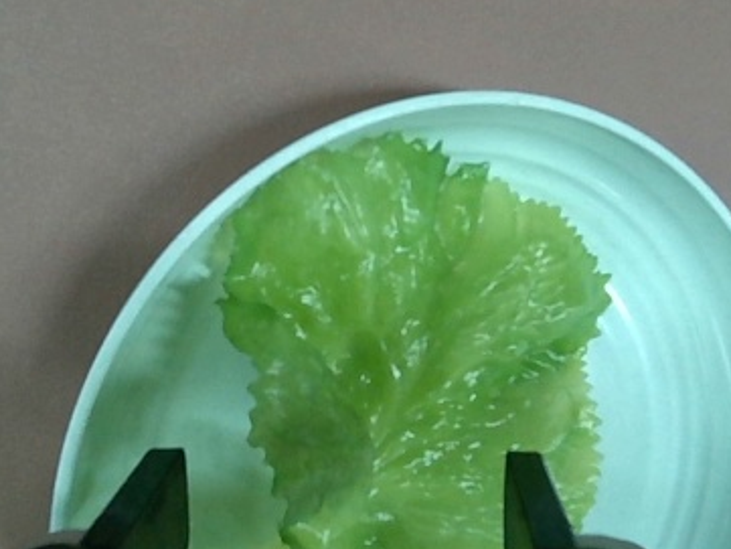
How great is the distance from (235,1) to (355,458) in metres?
0.111

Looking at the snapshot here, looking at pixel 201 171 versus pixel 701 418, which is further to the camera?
pixel 701 418

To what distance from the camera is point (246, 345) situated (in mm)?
172

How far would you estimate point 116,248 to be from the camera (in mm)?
184

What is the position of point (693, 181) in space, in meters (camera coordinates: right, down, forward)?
(0.084, -0.024, 0.196)

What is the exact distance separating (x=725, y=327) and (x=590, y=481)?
59 millimetres

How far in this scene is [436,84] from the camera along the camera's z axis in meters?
0.203

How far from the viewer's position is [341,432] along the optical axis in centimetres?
18.1

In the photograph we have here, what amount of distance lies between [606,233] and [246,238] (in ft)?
0.328

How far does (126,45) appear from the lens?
179mm

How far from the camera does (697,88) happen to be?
0.751 ft

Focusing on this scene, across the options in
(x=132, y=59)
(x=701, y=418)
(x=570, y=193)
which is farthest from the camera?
(x=701, y=418)

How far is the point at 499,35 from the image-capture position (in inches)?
8.14

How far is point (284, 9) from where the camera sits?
0.189 meters

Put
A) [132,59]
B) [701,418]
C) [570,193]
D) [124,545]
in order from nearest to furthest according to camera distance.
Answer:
[124,545], [132,59], [570,193], [701,418]

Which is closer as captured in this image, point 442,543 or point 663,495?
point 442,543

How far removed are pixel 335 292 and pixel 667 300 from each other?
3.99 inches

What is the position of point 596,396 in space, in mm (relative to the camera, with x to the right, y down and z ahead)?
(66, 34, 223)

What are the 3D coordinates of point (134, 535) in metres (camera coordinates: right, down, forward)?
(-0.037, 0.042, 0.132)

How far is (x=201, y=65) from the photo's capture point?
0.606 ft

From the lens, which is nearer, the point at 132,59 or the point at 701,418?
the point at 132,59

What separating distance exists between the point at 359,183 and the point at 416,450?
0.217ft

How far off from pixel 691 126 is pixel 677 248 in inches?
1.70
